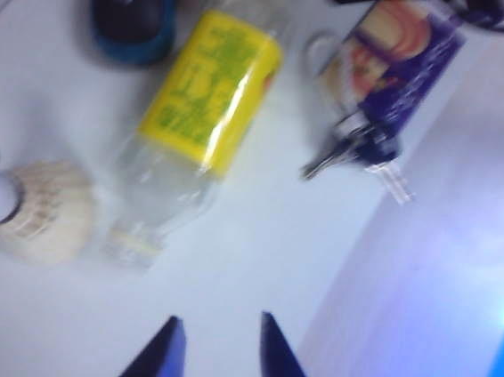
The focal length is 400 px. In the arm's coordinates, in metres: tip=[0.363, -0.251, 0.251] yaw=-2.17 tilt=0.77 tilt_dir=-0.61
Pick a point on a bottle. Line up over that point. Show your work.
Bottle: at (177, 156)
Where the gripper would land: (242, 293)
Error right in the picture ≈ -0.035 m
Error up in the picture ≈ 0.071 m
Picture right, in the arm's axes = (cos(yaw), sin(yaw)) = (cos(-2.17), sin(-2.17)) = (-0.564, -0.826)
Picture up, in the arm's axes = (-sin(yaw), cos(yaw)) = (0.826, -0.564)
Move = error right * picture right + error up * picture up = -0.035 * (-0.564, -0.826) + 0.071 * (0.826, -0.564) = (0.078, -0.011) m
Goal = tip + move = (0.363, -0.251) + (0.078, -0.011) = (0.441, -0.262) m
Length of the move = sqrt(0.078^2 + (-0.011)^2) = 0.079 m
Lined up already (within 0.02 m)? 0.079 >= 0.02, so no
